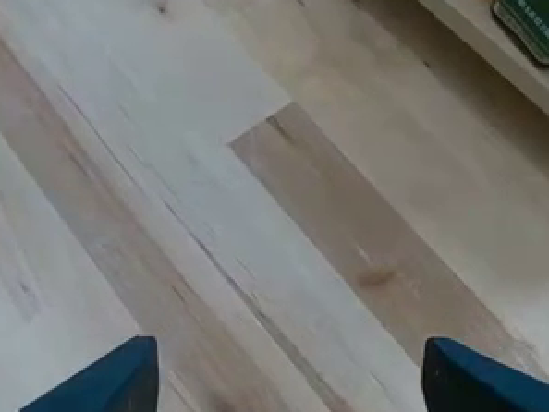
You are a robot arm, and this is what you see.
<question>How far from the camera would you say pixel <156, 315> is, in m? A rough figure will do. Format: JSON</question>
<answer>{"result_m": 0.26}</answer>
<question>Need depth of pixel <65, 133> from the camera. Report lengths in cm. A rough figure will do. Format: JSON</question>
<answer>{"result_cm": 30}</answer>
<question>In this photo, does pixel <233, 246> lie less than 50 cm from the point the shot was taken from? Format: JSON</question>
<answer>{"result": true}</answer>
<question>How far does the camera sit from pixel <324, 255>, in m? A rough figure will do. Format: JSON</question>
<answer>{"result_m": 0.28}</answer>
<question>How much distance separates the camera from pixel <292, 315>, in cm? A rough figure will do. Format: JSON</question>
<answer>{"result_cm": 27}</answer>
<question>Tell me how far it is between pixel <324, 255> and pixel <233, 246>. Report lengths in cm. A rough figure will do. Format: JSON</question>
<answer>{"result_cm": 4}</answer>
